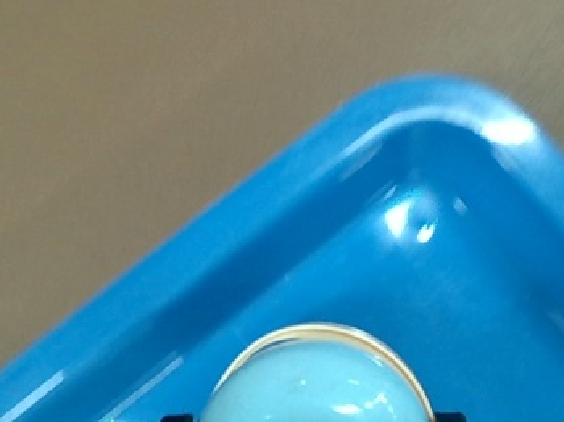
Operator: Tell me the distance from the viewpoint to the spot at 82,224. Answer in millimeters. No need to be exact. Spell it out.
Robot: two hundred ten millimetres
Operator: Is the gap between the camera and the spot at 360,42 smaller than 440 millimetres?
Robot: yep
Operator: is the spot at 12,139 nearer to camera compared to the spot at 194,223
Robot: nope
